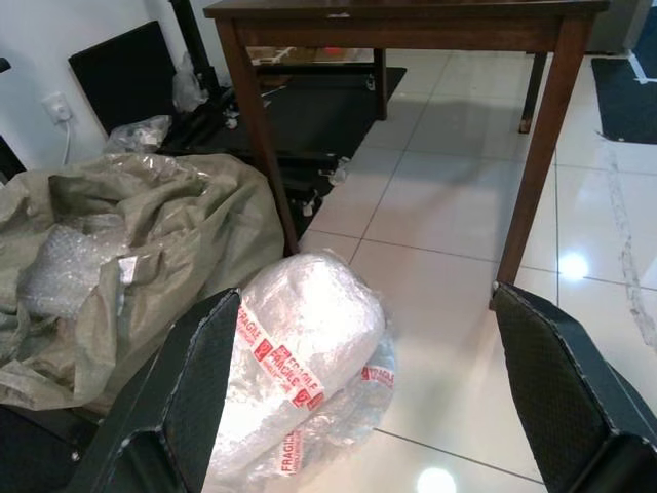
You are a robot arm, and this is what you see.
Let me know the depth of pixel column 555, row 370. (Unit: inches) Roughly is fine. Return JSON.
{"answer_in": 3}
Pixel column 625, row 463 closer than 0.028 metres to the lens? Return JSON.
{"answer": false}
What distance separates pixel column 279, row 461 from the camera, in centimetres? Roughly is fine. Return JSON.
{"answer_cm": 74}
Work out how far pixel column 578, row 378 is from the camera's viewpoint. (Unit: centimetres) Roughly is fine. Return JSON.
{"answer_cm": 7}
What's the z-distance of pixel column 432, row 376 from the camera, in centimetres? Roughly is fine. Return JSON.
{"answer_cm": 92}
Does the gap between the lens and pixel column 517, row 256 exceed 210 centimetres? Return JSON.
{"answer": false}
